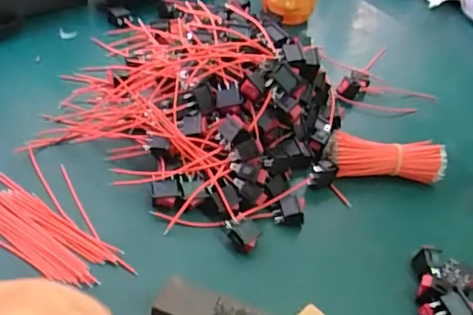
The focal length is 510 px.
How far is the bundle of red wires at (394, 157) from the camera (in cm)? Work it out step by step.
Edges: (328, 153), (446, 166)
True size ~ 10.2 cm
Size in pixels = sqrt((446 - 328)**2 + (166 - 153)**2) = 119 px
Distance from the camera = focal length * true size / size in pixels = 510 * 10.2 / 119 = 43.7 cm
